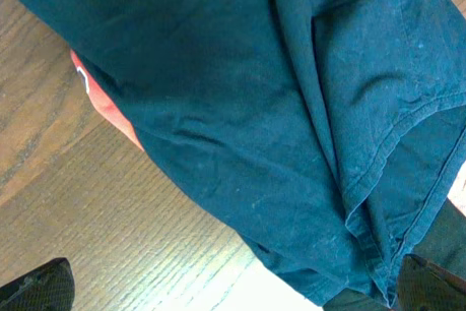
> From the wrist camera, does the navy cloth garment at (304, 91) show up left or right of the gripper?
right
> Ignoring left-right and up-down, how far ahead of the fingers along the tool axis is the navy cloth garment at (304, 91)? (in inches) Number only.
5.7
